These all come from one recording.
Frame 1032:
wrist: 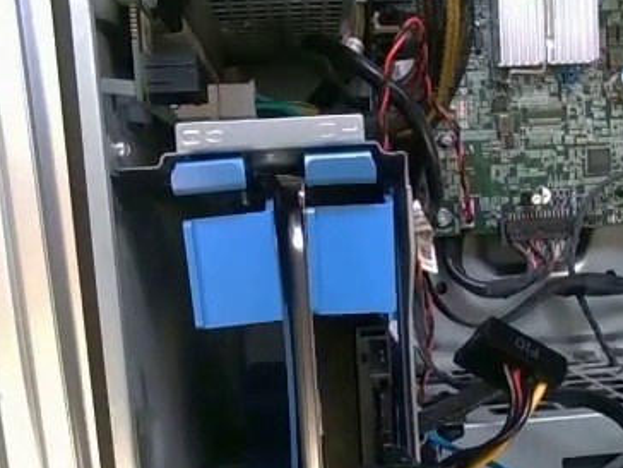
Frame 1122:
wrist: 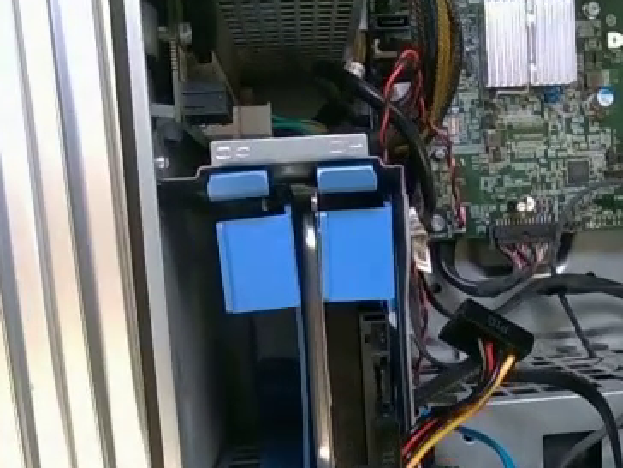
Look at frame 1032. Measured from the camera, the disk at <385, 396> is 16.9 cm away.
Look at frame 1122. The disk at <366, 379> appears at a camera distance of 19.9 cm.
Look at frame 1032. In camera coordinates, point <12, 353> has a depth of 32.5 cm.
